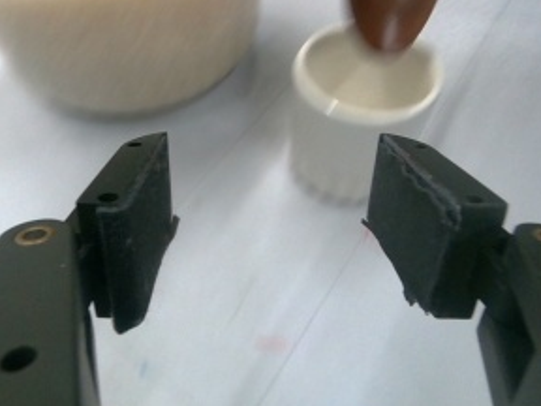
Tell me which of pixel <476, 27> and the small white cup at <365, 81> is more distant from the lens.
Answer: pixel <476, 27>
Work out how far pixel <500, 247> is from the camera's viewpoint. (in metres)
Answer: 0.084
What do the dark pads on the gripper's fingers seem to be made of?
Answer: Rubber or plastic
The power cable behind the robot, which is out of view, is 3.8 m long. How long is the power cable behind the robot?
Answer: The power cable is 3.8 m long.
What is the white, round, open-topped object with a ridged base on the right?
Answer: A small cup
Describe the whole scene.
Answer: Two dark gripper fingers reach in from the left and right over a pale surface with faint lines and marks. A small white cup stands beyond them with a smooth brown object just above its rim. Part of a larger cream-colored round container shows at the top left.
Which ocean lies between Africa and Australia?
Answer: The Indian Ocean lies between Africa and Australia.
